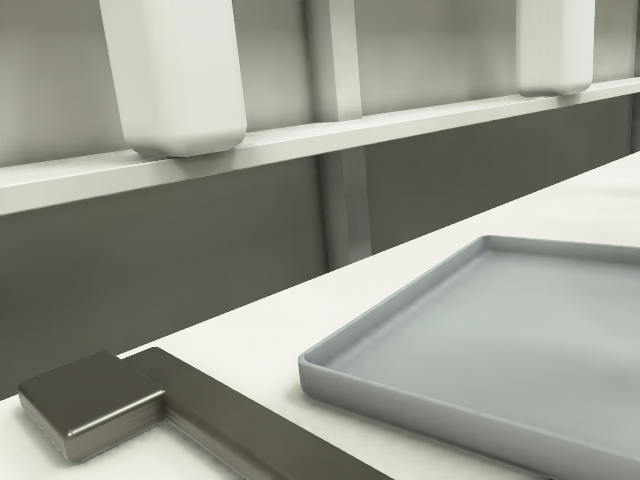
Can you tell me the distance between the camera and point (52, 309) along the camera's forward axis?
718 mm

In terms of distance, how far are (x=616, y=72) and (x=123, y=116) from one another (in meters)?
1.854

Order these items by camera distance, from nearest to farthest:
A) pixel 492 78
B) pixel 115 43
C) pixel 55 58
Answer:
pixel 115 43, pixel 55 58, pixel 492 78

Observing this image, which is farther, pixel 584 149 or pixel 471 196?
pixel 584 149

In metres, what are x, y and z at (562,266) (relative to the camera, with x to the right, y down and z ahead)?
(0.219, 0.024, 0.498)

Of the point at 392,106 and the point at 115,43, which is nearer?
the point at 115,43

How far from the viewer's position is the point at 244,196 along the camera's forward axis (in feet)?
2.963

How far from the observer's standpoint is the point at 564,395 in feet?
0.985

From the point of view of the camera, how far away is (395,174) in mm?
1160

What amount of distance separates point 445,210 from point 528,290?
0.868 m

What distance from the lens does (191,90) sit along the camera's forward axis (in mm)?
535

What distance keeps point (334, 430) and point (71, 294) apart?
55.1cm

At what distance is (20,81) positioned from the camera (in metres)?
0.660

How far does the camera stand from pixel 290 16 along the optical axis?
92.1 cm

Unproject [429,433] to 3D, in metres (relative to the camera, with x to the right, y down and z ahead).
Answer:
(0.055, 0.097, 0.277)

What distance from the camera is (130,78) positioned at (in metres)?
0.562

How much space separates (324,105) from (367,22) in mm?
214

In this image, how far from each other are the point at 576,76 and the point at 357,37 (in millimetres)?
457

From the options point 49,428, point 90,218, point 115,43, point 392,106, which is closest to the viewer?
point 49,428

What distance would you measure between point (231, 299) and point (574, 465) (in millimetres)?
723

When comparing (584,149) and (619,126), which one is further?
(619,126)

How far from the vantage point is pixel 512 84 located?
1.439 meters

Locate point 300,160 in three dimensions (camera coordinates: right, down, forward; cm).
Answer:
(-3.4, -14.0, 97.6)
